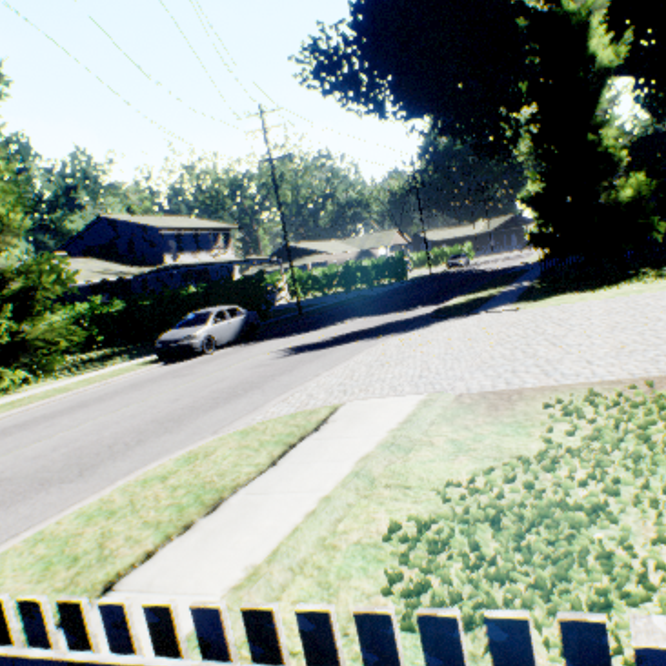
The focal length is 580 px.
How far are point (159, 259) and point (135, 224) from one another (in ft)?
11.7

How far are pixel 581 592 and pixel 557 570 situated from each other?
19 centimetres

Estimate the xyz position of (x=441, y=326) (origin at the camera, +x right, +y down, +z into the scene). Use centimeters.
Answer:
(333, -19, 1736)

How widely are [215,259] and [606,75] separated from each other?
41.1 m

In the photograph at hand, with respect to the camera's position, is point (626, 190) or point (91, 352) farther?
point (91, 352)

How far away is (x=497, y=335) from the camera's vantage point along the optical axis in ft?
46.2

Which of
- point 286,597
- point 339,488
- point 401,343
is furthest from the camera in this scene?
point 401,343

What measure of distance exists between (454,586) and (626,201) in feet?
70.5

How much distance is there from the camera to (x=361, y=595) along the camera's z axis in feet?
13.6

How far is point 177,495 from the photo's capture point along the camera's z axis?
6.81m

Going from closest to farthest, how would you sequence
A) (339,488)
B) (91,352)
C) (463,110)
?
(339,488)
(91,352)
(463,110)

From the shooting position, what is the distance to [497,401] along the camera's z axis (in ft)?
27.3

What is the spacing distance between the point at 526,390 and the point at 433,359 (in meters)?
3.86

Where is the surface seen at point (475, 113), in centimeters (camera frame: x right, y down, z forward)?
(1119, -1699, 4407)

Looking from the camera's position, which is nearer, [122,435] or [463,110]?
[122,435]

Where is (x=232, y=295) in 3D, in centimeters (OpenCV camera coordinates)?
(-561, -215, 3431)

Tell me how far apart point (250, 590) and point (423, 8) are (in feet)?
158

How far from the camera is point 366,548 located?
4805 mm

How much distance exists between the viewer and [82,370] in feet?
84.2

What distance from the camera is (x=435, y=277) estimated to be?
53.2 m

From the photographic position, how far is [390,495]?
576 cm

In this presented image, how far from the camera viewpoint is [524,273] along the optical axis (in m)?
34.2

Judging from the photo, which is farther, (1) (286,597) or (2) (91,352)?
(2) (91,352)
